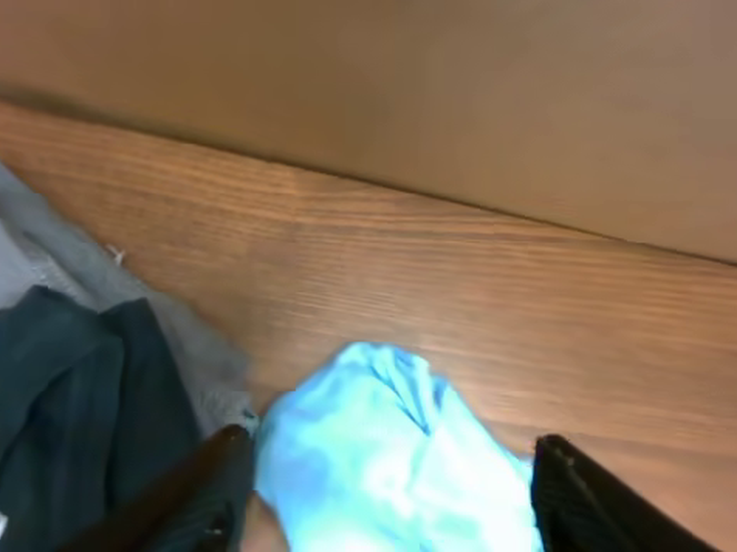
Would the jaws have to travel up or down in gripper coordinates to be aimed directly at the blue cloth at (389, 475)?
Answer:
down
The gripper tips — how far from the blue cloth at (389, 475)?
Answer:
268 millimetres
